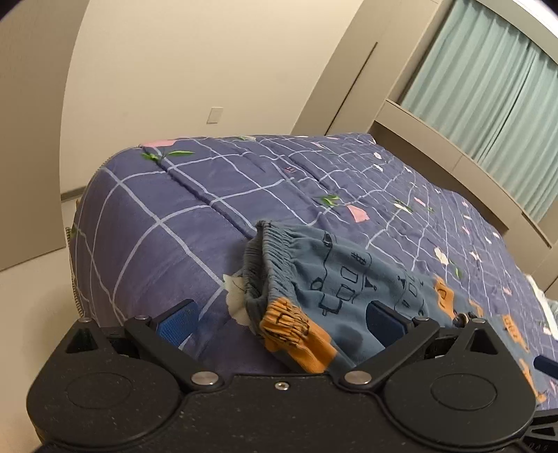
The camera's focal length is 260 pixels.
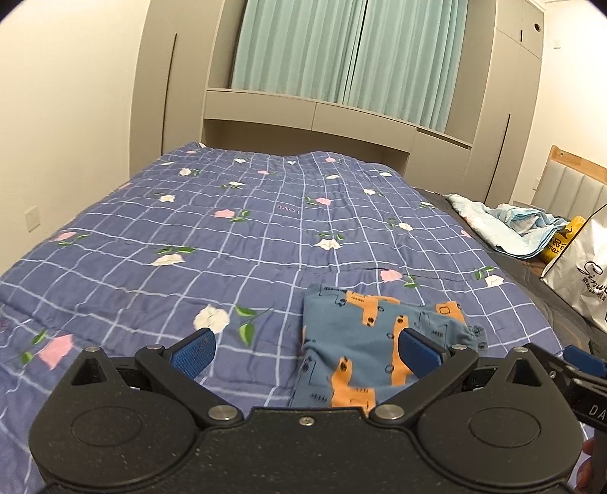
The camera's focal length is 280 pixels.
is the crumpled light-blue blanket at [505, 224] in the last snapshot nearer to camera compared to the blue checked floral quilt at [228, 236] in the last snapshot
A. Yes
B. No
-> B. No
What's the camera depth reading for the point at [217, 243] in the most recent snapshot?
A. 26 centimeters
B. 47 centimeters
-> B. 47 centimeters
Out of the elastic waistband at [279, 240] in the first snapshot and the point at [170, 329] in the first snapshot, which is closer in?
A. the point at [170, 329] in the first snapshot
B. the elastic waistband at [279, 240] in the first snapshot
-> A. the point at [170, 329] in the first snapshot
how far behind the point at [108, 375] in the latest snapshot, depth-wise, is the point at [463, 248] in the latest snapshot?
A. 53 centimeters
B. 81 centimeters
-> A. 53 centimeters
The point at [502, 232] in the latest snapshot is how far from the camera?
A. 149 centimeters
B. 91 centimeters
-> B. 91 centimeters
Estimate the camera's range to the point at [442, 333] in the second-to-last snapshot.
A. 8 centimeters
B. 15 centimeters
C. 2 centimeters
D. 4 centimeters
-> A. 8 centimeters
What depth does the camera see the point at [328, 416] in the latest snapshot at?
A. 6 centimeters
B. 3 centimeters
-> A. 6 centimeters
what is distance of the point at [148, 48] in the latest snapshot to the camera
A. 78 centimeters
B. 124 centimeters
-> B. 124 centimeters
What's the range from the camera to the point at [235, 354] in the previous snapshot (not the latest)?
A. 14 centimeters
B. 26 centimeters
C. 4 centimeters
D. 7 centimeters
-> A. 14 centimeters
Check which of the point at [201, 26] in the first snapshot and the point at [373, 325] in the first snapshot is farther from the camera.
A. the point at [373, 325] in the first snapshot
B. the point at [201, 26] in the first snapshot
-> B. the point at [201, 26] in the first snapshot
